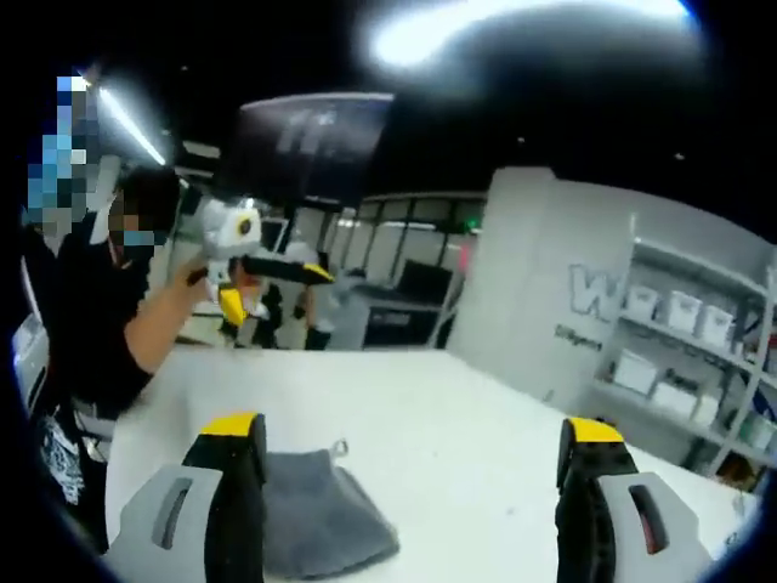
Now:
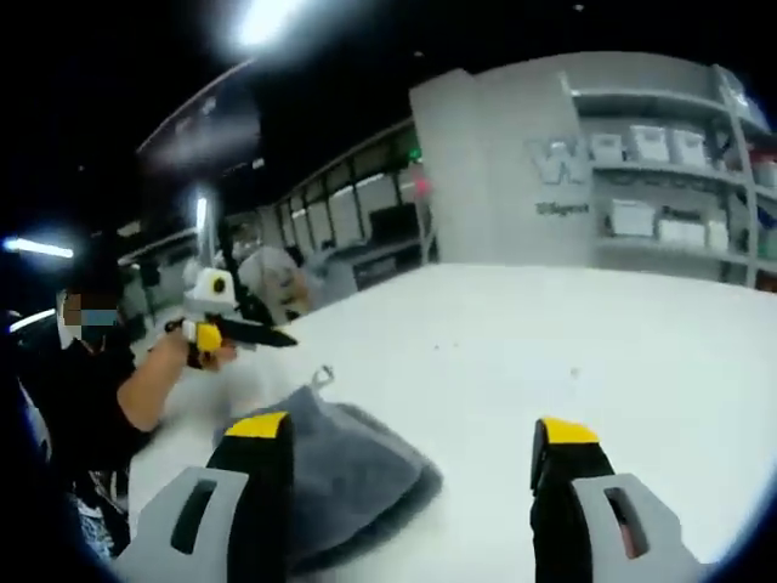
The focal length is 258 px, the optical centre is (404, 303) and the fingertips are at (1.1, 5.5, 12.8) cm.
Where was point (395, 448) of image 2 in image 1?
[374, 517]
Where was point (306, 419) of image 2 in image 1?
[318, 475]
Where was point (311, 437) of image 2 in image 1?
[319, 490]
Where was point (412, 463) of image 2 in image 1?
[382, 533]
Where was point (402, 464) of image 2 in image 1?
[375, 531]
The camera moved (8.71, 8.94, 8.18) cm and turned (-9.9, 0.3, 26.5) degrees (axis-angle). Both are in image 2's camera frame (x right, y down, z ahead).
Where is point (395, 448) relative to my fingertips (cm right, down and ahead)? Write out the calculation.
Match in image 1: (374, 517)
Lens distortion: too large to triangulate
Depth ≈ 16.5 cm
Right of the camera ≈ -0.6 cm
Down from the camera ≈ 10.5 cm
From the fingertips = (right, down, depth) - fingertips = (-0.6, 10.5, 16.5) - (1.1, 5.5, 12.8) = (-1.7, 5.0, 3.7) cm
Between the fingers? no
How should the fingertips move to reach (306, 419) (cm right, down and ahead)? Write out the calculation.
Match in image 1: (318, 475)
Lens distortion: too large to triangulate
Depth ≈ 22.3 cm
Right of the camera ≈ -9.6 cm
Down from the camera ≈ 11.5 cm
From the fingertips = (right, down, depth) - fingertips = (-9.6, 11.5, 22.3) - (1.1, 5.5, 12.8) = (-10.7, 6.0, 9.5) cm
Between the fingers? no
